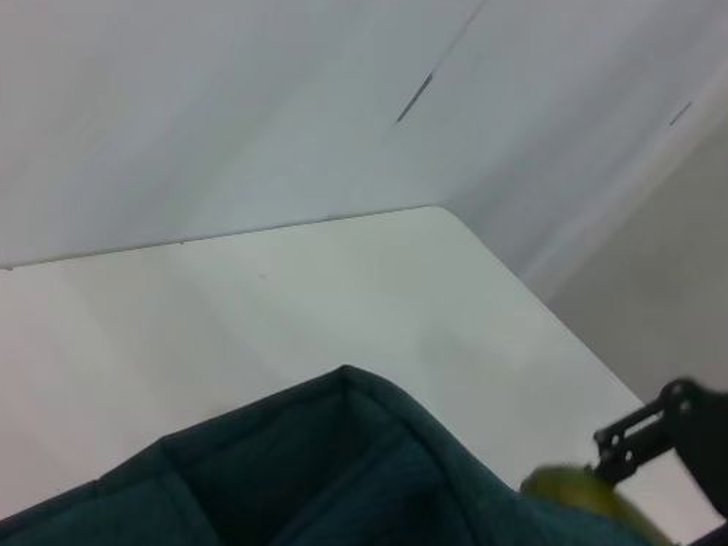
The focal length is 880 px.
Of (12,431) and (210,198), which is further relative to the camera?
(210,198)

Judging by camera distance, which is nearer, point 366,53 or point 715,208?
point 366,53

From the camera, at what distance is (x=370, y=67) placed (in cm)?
58.8

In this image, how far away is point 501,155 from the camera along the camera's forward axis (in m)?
0.916

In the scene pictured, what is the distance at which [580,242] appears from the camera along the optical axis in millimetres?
1600

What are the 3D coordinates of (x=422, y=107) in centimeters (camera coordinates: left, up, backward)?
(-4.6, 13.0, -69.4)

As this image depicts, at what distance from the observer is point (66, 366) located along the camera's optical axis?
45.7cm

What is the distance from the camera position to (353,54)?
1.838 feet

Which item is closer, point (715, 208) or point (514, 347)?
point (514, 347)

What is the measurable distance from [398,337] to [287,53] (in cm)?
25.2

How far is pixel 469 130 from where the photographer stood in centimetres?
80.0

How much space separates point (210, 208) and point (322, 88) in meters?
0.109

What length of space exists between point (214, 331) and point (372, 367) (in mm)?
126

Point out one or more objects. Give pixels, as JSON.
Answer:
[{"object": "green skin", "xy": [583, 492]}]

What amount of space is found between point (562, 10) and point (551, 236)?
684mm

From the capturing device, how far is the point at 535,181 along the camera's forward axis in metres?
1.075

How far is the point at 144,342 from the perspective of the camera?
50.4 cm

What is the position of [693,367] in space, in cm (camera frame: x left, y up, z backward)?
(-62.4, -18.0, -173.0)
